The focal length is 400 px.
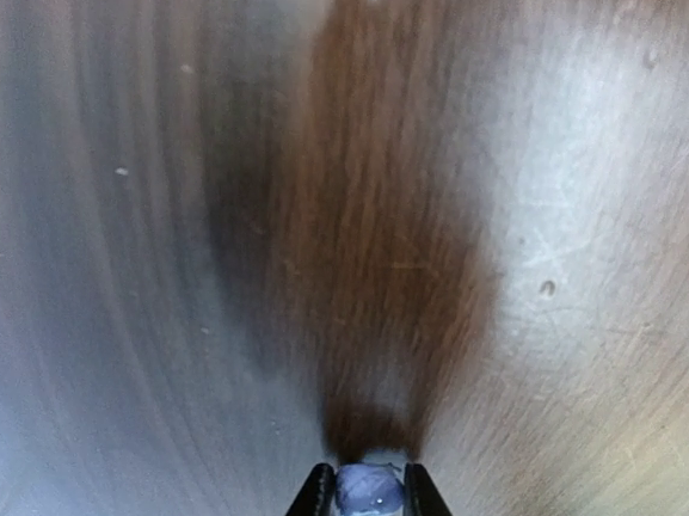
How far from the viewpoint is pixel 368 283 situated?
69mm

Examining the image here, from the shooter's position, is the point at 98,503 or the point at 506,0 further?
the point at 98,503

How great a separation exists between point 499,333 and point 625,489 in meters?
0.090

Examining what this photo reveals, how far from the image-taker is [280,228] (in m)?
0.066

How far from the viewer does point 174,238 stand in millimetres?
69

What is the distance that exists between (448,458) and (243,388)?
0.053 meters

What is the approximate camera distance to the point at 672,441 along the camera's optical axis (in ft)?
0.264

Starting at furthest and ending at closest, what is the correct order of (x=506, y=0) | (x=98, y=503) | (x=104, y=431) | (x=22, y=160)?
(x=98, y=503) > (x=104, y=431) > (x=22, y=160) > (x=506, y=0)

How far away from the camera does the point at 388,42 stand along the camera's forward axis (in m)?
0.050

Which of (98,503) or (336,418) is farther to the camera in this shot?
(98,503)

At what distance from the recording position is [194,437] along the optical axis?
99 millimetres

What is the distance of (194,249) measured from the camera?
7.0 centimetres

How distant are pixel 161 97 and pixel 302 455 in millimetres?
88

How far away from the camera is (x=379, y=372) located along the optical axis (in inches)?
3.07

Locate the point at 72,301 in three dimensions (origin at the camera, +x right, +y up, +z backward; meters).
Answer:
(-0.066, -0.010, -0.082)

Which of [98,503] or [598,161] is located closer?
[598,161]

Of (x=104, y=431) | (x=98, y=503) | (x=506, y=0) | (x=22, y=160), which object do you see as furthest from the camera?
(x=98, y=503)

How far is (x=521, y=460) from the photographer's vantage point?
0.288 feet

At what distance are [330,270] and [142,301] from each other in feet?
0.139

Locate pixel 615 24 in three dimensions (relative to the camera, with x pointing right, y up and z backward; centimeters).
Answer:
(3.9, 3.5, -4.3)

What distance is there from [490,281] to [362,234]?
0.023 m

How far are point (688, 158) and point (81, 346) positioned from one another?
5.48 inches

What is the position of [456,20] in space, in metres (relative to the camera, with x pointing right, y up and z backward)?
(0.015, 0.033, -0.047)
